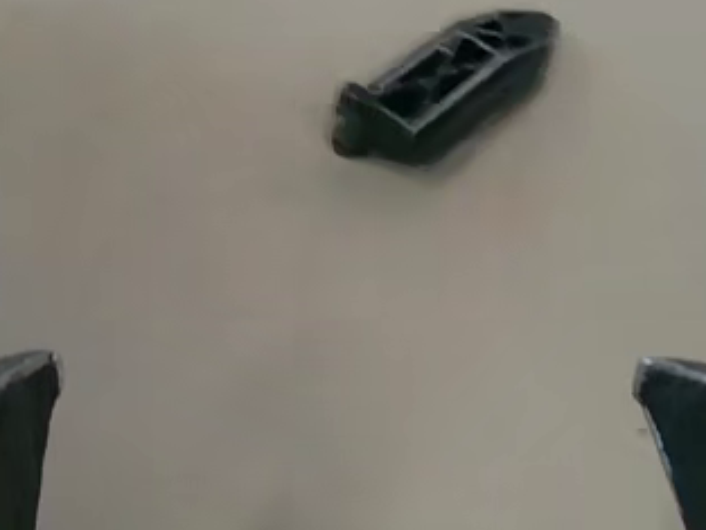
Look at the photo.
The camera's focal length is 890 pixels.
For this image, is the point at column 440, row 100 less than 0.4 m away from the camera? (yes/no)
Yes.

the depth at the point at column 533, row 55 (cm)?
21.8

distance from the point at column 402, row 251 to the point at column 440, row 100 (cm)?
4.0

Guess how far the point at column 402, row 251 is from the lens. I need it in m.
0.192

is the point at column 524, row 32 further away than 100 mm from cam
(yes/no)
Yes.

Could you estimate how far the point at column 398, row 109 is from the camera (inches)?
8.4

